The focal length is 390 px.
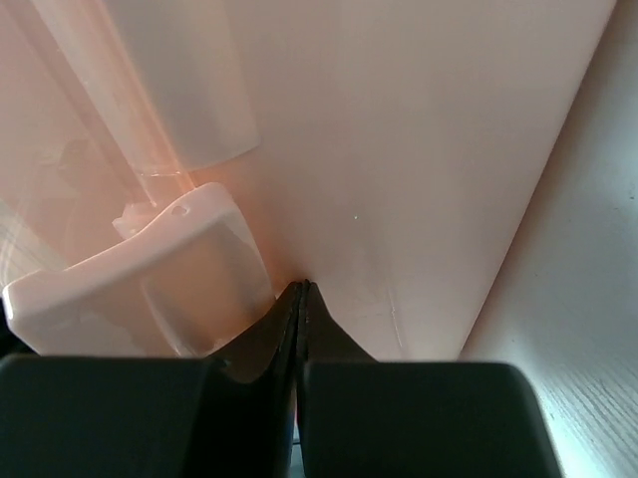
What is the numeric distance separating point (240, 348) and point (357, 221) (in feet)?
0.22

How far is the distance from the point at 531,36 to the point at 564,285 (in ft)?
0.28

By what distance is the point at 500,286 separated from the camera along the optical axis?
19.2cm

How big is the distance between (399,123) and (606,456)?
0.13 metres

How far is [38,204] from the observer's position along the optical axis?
0.13m

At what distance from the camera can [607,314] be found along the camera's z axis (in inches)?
4.61

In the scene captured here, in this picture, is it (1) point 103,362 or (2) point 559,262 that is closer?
(1) point 103,362

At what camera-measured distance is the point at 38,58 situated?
0.309 feet

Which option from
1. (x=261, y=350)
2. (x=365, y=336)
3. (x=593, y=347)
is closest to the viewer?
(x=261, y=350)

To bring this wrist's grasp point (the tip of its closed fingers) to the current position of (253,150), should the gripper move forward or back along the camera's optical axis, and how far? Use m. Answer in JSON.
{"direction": "back", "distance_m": 0.038}

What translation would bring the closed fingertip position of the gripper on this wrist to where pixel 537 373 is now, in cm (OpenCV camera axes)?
(9.9, 3.8, 1.5)

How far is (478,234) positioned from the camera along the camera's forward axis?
153mm

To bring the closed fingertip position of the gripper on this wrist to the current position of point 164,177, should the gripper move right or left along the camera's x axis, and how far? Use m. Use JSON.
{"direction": "left", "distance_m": 0.040}

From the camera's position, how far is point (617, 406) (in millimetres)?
118

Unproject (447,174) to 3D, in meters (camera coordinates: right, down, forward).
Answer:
(0.041, -0.022, 0.125)

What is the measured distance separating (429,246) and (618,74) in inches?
3.01

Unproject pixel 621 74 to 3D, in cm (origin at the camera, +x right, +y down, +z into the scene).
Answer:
(7.8, -4.4, 10.0)

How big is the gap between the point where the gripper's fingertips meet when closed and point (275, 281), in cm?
1.1

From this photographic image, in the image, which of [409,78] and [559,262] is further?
[559,262]

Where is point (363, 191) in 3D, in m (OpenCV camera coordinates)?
(0.014, -0.017, 0.124)

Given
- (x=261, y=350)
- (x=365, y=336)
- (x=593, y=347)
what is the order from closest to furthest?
(x=261, y=350), (x=593, y=347), (x=365, y=336)

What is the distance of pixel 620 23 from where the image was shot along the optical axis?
9.6 cm

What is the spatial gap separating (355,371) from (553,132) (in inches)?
4.80

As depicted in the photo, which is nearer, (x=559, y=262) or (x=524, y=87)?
(x=524, y=87)

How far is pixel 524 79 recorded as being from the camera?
0.10m

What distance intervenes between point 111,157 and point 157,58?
0.123 feet

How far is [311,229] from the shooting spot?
0.435ft
